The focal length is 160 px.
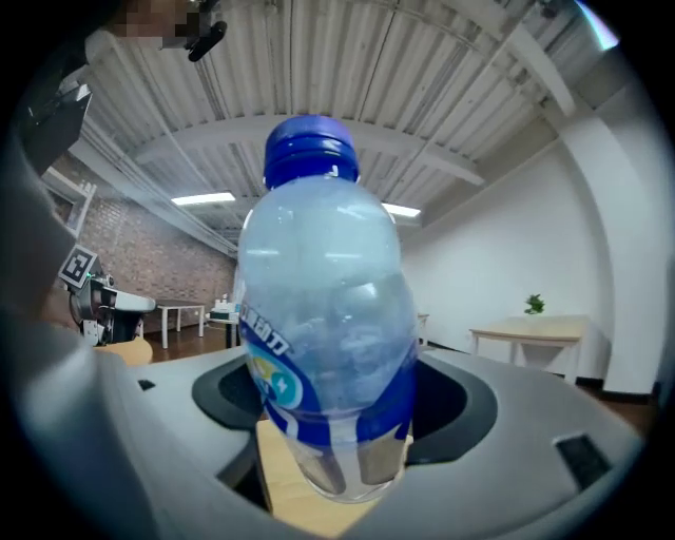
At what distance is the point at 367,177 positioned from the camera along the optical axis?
2348 mm

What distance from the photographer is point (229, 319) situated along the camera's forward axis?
1.542 meters

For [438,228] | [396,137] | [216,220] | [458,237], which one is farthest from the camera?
[216,220]

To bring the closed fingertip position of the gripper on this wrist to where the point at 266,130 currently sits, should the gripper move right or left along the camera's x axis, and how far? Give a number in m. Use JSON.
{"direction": "left", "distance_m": 0.716}

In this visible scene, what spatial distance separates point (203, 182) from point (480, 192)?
4522 millimetres

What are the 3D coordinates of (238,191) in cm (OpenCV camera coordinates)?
(-186.2, -142.0, 254.0)

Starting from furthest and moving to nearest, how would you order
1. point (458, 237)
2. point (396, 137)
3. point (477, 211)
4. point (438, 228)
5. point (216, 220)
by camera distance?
1. point (216, 220)
2. point (438, 228)
3. point (458, 237)
4. point (477, 211)
5. point (396, 137)

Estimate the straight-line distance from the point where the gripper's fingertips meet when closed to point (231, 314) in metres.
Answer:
1.936

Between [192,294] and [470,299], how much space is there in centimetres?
577.6

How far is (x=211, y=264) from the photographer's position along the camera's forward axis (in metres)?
3.967

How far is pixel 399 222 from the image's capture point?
3.152 metres

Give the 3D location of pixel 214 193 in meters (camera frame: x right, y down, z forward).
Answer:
(-1.627, -0.971, 1.680)

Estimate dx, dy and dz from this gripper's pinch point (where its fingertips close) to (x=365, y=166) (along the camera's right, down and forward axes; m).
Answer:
(0.392, -1.532, 1.987)

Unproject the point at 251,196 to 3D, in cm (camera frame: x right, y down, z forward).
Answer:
(-168.7, -137.1, 272.8)

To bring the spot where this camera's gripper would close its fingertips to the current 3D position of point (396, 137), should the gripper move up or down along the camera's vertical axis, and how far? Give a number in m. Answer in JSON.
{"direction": "up", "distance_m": 1.491}

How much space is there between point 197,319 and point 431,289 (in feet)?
18.442

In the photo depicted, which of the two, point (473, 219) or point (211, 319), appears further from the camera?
point (473, 219)

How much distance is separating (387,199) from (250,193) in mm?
2620

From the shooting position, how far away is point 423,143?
4.895ft

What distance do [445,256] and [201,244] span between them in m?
5.680

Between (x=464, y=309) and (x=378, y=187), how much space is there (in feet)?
8.203

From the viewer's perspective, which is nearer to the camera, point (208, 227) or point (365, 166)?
point (365, 166)

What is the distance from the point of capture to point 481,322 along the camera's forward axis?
1.823m

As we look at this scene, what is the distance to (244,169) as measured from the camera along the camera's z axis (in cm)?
202.5

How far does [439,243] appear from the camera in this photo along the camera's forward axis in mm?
2783

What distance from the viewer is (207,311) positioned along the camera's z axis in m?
3.693

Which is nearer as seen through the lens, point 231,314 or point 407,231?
point 231,314
